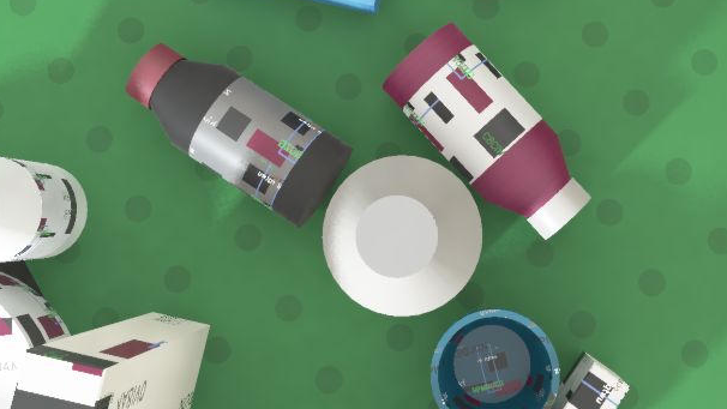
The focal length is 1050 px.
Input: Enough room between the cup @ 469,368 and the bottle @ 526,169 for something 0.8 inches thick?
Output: yep
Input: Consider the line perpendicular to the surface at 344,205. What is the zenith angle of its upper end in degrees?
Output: 56
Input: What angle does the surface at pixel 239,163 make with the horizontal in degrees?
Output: 32
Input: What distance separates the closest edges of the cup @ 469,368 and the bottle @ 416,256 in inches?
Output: 0.5
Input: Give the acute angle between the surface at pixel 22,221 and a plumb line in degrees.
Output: 29
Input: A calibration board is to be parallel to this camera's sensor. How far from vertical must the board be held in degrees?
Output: 85
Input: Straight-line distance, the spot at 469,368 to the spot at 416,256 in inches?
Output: 5.9
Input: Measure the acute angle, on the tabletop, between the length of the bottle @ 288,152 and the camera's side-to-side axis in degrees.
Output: 33
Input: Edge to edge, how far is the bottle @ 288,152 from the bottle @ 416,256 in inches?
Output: 0.5
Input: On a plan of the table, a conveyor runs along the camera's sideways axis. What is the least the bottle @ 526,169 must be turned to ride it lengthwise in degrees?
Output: 48
